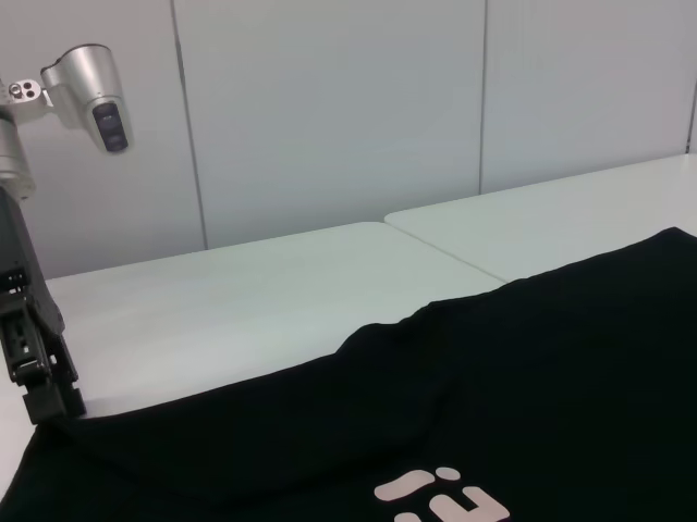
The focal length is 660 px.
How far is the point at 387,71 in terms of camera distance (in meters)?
0.833

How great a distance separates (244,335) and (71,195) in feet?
1.041

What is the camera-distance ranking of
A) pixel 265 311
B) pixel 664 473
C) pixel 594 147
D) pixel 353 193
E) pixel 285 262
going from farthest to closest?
pixel 594 147, pixel 353 193, pixel 285 262, pixel 265 311, pixel 664 473

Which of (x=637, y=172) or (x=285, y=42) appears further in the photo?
(x=637, y=172)

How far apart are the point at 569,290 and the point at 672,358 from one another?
0.131 metres

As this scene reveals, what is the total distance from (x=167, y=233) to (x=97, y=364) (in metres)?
0.299

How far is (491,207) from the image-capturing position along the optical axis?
87.1 centimetres

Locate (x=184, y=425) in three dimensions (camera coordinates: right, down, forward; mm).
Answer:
(-106, 101, 412)

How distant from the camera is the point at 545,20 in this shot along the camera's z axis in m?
0.904

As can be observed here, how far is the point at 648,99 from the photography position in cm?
102.9

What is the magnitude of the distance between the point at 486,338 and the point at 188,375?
0.228 metres

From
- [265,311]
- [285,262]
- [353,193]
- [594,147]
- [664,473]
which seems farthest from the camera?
[594,147]

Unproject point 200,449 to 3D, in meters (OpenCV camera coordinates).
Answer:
(-0.090, 0.110, 0.390)

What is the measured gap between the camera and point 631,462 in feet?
1.224

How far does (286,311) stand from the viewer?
58.5 centimetres

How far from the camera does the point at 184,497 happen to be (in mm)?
354

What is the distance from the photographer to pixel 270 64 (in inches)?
30.36

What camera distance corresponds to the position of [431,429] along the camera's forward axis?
40.5cm

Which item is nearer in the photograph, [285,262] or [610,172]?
[285,262]

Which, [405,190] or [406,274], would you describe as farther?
[405,190]

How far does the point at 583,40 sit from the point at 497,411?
0.699 metres

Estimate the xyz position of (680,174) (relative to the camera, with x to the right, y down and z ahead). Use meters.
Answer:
(0.479, -0.130, 0.981)

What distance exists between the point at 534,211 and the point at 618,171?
265 millimetres
